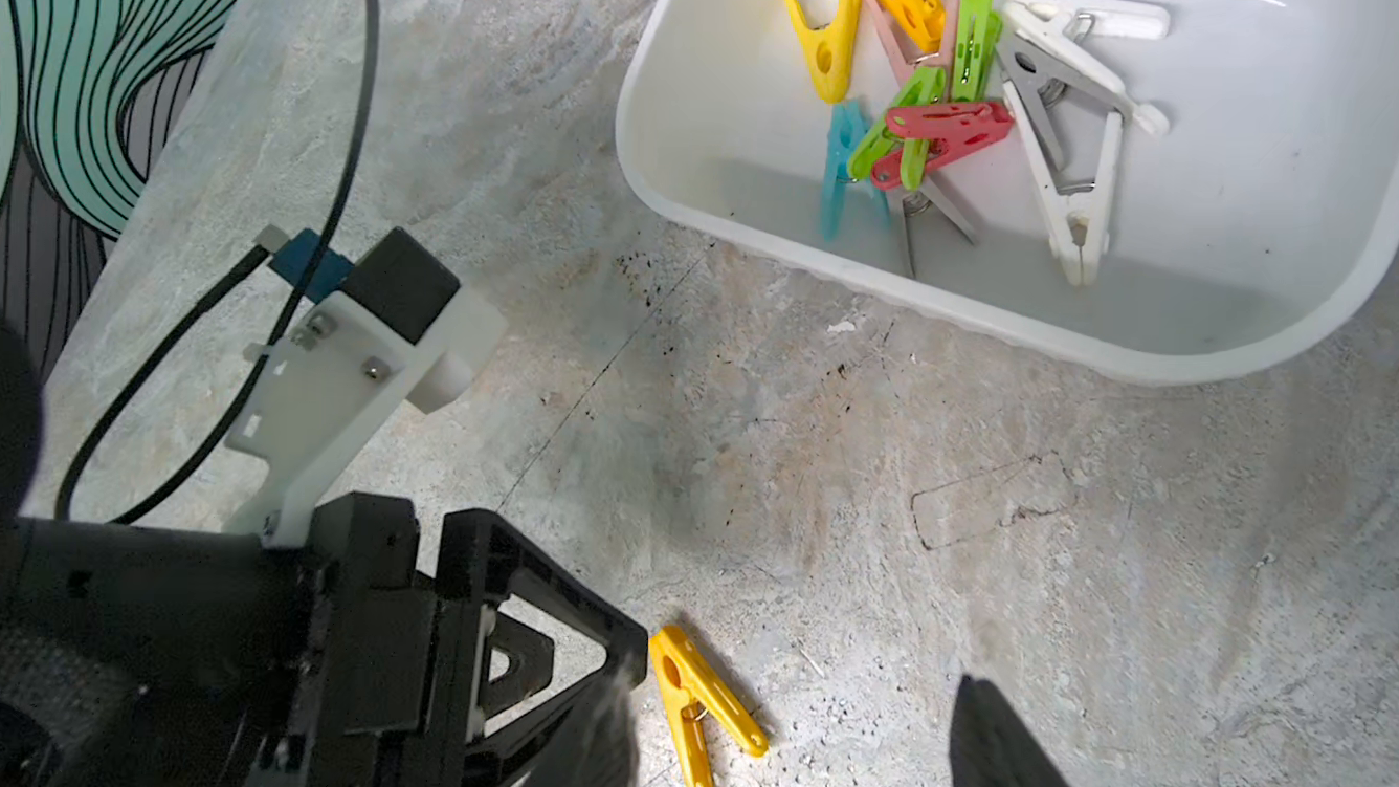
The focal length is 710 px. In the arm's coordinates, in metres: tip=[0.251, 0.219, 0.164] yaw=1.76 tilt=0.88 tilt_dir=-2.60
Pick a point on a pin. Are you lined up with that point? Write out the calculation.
Pin: at (702, 699)
Where the gripper would land if it went straight down: (958, 647)
Offset right in the picture ≈ -0.090 m
Offset up in the picture ≈ -0.019 m
Picture right, in the arm's axes = (cos(yaw), sin(yaw)) = (cos(1.76), sin(1.76)) = (-0.188, 0.982)
Picture up, in the arm's axes = (-sin(yaw), cos(yaw)) = (-0.982, -0.188)
Move = offset right × picture right + offset up × picture up = -0.090 × (-0.188, 0.982) + (-0.019) × (-0.982, -0.188) = (0.036, -0.085) m
Target = tip + move = (0.251, 0.219) + (0.036, -0.085) = (0.287, 0.134) m
Length of the move = √(0.036² + (-0.085)²) = 0.092 m
Lined up (within 0.02 m)? 0.092 ≥ 0.02, so no
